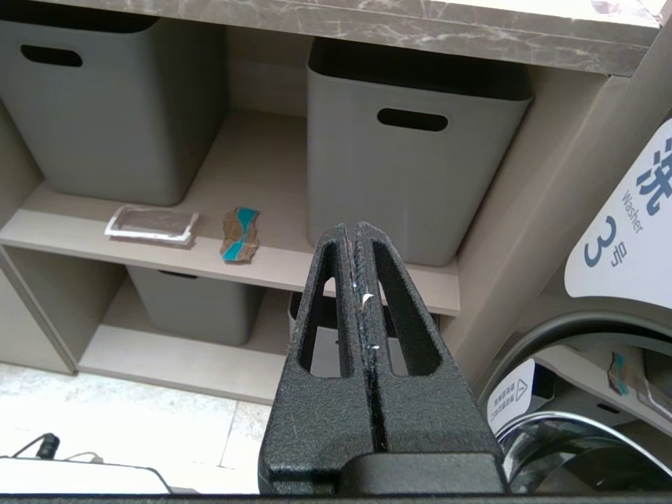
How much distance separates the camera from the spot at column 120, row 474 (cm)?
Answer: Close to 65.7 centimeters.
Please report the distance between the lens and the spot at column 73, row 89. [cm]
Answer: It's 58.5 centimeters away.
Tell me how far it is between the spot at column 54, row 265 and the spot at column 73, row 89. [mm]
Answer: Approximately 395 millimeters.
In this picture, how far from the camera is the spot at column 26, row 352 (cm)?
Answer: Looks like 93.0 centimeters.
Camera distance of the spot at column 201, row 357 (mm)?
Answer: It's about 1027 millimeters away.
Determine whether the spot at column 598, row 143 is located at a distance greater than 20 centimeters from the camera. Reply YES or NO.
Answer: YES.
